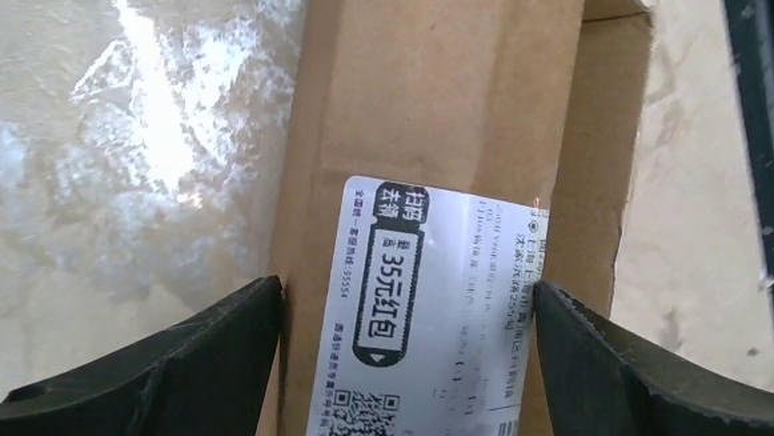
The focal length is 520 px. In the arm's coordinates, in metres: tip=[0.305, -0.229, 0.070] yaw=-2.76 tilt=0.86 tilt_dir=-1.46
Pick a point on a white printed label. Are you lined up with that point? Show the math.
White printed label: pixel (436, 268)
Spot straight below the gripper: (406, 292)
Offset right in the picture ≈ 0.002 m
Offset up in the picture ≈ 0.010 m
Picture right, in the arm's axes = (cos(yaw), sin(yaw)) = (cos(-2.76), sin(-2.76)) = (-0.928, -0.372)
Picture up, in the arm's axes = (-sin(yaw), cos(yaw)) = (0.372, -0.928)
Move = offset right × picture right + offset up × picture up = 0.002 × (-0.928, -0.372) + 0.010 × (0.372, -0.928) = (0.002, -0.010) m
Goal = tip + move = (0.305, -0.229) + (0.002, -0.010) = (0.307, -0.239) m
Length of the move = √(0.002² + (-0.010)²) = 0.010 m
Lined up (within 0.02 m)? 0.010 < 0.02, so yes
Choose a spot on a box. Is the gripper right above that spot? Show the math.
Box: pixel (450, 10)
Spot straight below the gripper: (406, 292)
Offset right in the picture ≈ 0.005 m
Offset up in the picture ≈ 0.074 m
Picture right, in the arm's axes = (cos(yaw), sin(yaw)) = (cos(-2.76), sin(-2.76)) = (-0.928, -0.372)
Picture up, in the arm's axes = (-sin(yaw), cos(yaw)) = (0.372, -0.928)
Move = offset right × picture right + offset up × picture up = 0.005 × (-0.928, -0.372) + 0.074 × (0.372, -0.928) = (0.023, -0.071) m
Goal = tip + move = (0.305, -0.229) + (0.023, -0.071) = (0.328, -0.300) m
Length of the move = √(0.023² + (-0.071)²) = 0.075 m
Lined up (within 0.02 m)? 0.075 ≥ 0.02, so no
